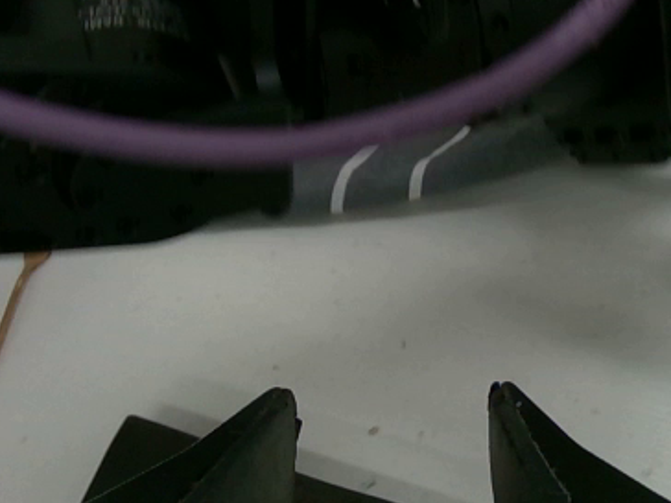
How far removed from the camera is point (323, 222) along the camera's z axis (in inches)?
16.87

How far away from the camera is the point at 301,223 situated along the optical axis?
434 mm

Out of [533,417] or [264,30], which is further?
[264,30]

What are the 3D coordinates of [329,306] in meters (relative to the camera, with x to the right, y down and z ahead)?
(-0.003, 0.030, 0.397)

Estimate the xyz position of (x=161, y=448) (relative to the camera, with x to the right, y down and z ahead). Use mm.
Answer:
(-86, 99, 369)

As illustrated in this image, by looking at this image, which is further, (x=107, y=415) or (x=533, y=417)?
(x=107, y=415)

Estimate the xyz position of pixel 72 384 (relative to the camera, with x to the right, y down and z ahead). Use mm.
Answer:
(-155, 80, 447)

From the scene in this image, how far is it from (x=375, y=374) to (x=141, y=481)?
0.275 m

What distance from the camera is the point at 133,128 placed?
0.149 m

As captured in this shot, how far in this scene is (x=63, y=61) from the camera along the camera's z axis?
164 millimetres

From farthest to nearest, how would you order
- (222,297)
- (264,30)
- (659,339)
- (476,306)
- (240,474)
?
1. (222,297)
2. (476,306)
3. (659,339)
4. (264,30)
5. (240,474)

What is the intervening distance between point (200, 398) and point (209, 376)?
1.3 cm

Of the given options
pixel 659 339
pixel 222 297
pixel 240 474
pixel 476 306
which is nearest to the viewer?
pixel 240 474

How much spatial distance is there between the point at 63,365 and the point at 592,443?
12.47 inches

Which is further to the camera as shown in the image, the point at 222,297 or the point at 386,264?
the point at 222,297

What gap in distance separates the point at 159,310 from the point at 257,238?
7.3cm

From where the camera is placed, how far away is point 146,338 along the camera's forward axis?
44.2cm

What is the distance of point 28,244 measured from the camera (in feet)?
0.589

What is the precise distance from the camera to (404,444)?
0.342 m

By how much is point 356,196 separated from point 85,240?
253mm

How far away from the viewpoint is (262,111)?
17.6cm

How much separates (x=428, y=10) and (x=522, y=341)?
0.649 feet

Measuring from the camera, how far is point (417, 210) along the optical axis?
1.325 ft
